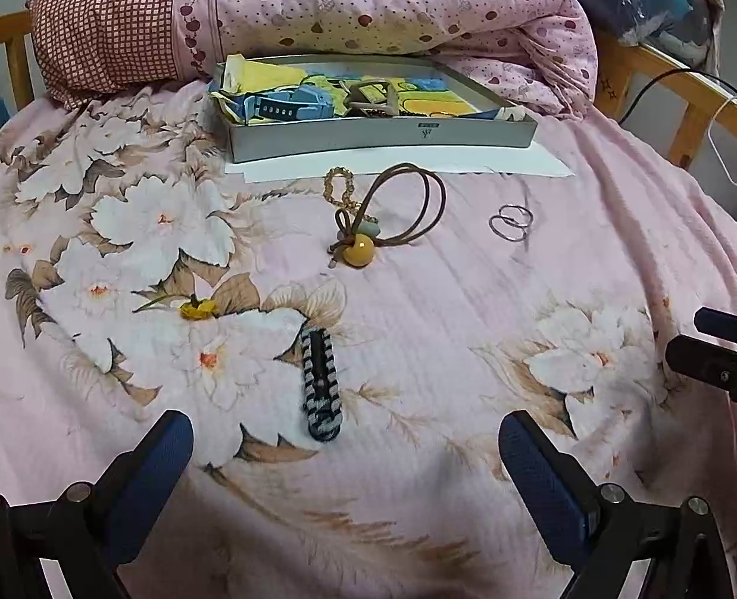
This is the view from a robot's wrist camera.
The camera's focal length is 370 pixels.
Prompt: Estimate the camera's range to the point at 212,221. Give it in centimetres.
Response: The depth is 21.4 cm.

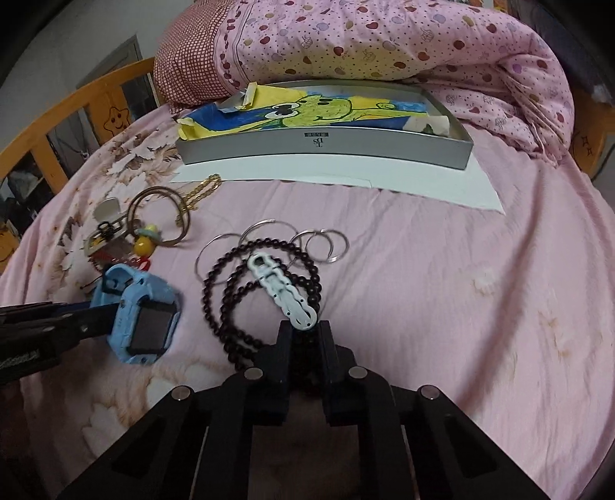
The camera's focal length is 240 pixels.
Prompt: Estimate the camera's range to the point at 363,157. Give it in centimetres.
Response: The depth is 21.8 cm.

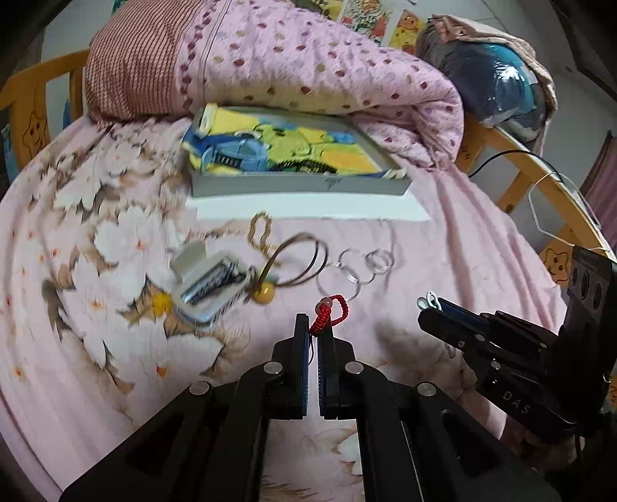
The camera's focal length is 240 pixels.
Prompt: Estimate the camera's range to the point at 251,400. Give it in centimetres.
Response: The depth is 6.1 cm.

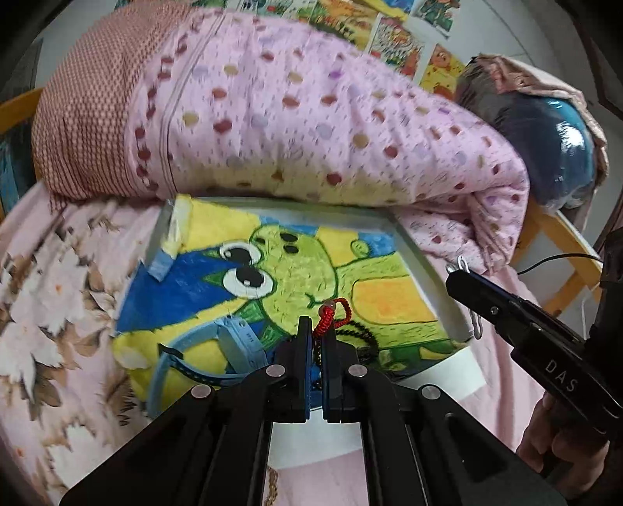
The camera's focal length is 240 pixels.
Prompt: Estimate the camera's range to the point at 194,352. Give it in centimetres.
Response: The depth is 17.7 cm.

